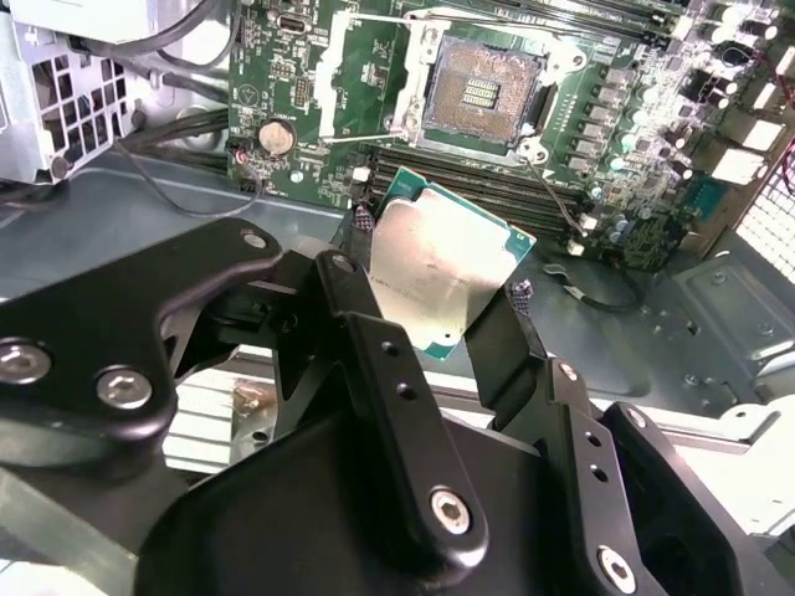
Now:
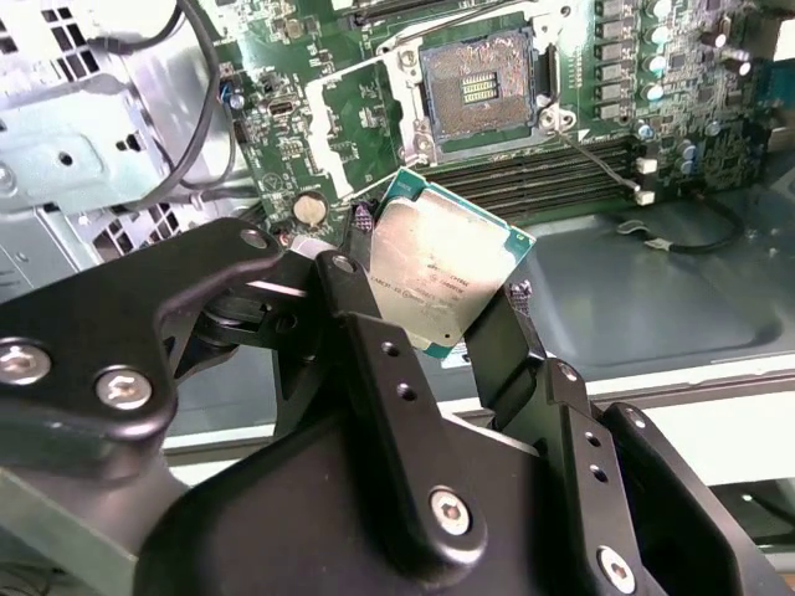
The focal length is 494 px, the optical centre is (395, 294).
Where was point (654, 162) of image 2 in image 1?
[594, 221]
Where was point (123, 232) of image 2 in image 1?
[67, 74]
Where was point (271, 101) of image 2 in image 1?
[283, 13]
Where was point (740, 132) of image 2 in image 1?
[663, 225]
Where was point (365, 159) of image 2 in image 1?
[350, 113]
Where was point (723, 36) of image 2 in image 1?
[682, 141]
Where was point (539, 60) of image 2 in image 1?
[540, 92]
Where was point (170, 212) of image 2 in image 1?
[122, 78]
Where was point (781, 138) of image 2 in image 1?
[691, 241]
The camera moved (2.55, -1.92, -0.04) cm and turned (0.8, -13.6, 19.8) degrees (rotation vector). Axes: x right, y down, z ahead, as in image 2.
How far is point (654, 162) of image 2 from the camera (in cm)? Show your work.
In image 1: (594, 221)
Lens distortion: small
Without the rotation = (594, 221) rotated by (-0.8, 13.6, -19.8) degrees = (702, 126)
Disparity in x = 702 - 654 = 48 px
Pixels from centre = 702 - 395 = 307 px
Depth = (focal length * move right - pixels from centre * move ahead) / disparity = (494 * 2.55 - 307 * (-0.04)) / 48 = (1259.7 - (-12.28)) / 48 = 1271.98 / 48 = 26.5 cm
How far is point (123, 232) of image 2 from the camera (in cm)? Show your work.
In image 1: (67, 74)
Lens distortion: small
Without the rotation = (67, 74) rotated by (-0.8, 13.6, -19.8) degrees = (170, 198)
Disparity in x = 170 - 123 = 47 px
Pixels from centre = 170 - 395 = -225 px
Depth = (focal length * move right - pixels from centre * move ahead) / disparity = (494 * 2.55 - (-225) * (-0.04)) / 47 = (1259.7 - 9) / 47 = 1250.7 / 47 = 26.6 cm
